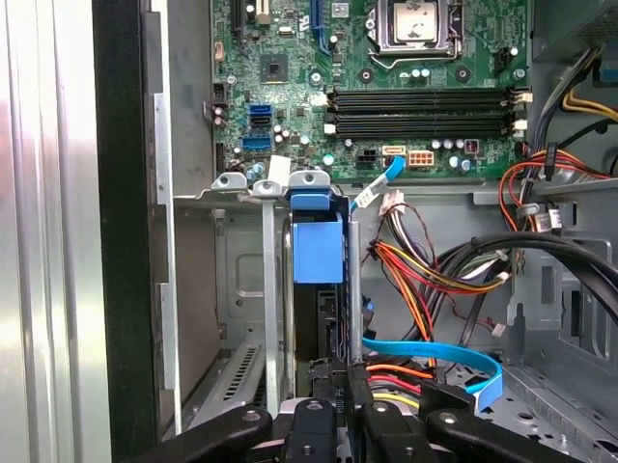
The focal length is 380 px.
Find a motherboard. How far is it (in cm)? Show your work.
Position in the image: (338, 87)
Edges: (213, 90), (525, 90)
Size in pixels = 525 - 213 = 312 px
Actual size ≈ 24.0 cm
Depth = focal length × actual size / size in pixels = 380 × 24.0 / 312 = 29.2 cm
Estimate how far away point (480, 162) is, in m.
0.303
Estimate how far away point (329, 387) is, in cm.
15.5
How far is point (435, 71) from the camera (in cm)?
30.0
